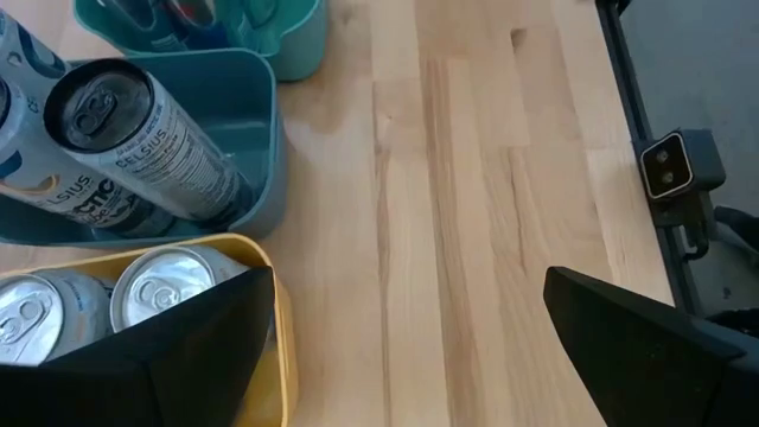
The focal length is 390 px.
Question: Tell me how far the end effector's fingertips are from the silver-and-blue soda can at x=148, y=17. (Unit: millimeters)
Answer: 354 mm, roughly.

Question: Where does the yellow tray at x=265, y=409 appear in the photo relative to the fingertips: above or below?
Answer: The yellow tray at x=265, y=409 appears below the fingertips in the photo.

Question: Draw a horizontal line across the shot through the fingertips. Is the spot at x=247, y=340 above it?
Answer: No.

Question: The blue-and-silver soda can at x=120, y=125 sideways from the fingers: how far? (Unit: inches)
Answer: It comes to 5.5 in left.

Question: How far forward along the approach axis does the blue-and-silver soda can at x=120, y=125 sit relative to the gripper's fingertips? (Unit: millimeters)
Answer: Roughly 95 mm.

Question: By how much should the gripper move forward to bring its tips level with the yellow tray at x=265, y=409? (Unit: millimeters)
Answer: The yellow tray at x=265, y=409: 123 mm.

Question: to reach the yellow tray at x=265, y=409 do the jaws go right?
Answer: no

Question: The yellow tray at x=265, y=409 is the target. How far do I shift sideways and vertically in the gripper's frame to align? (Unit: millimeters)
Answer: Shift 99 mm left and 178 mm down.

